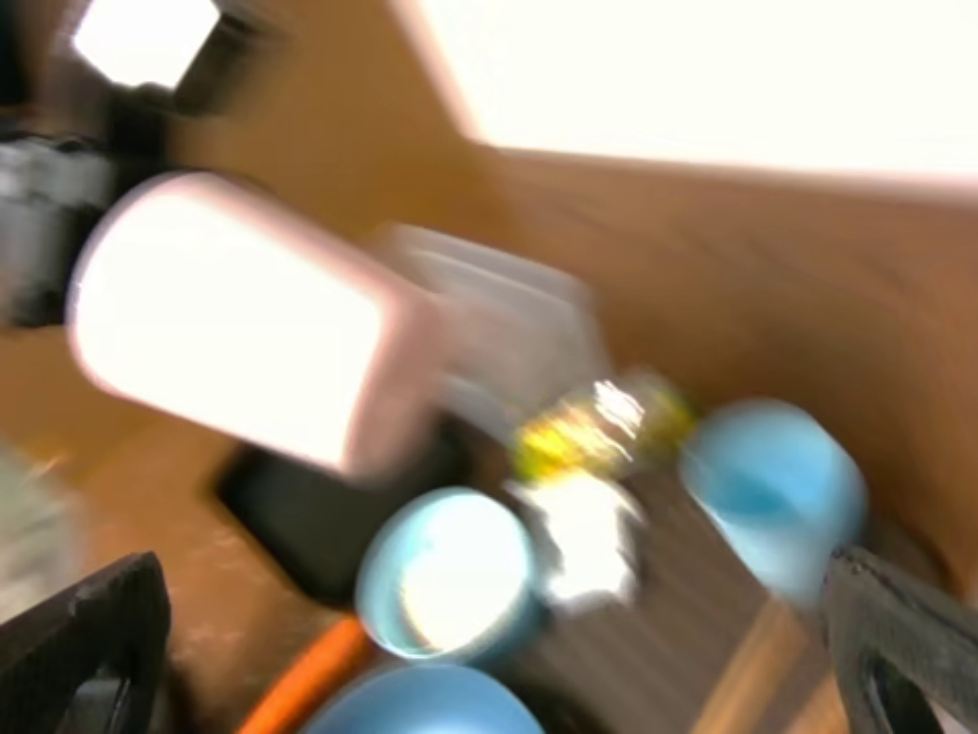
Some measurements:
Q1. What's the hand-relative offset to the blue bowl at (430, 700)? Say it as you would aloud.
A1. Left four centimetres; down twenty-eight centimetres; forward twenty-one centimetres.

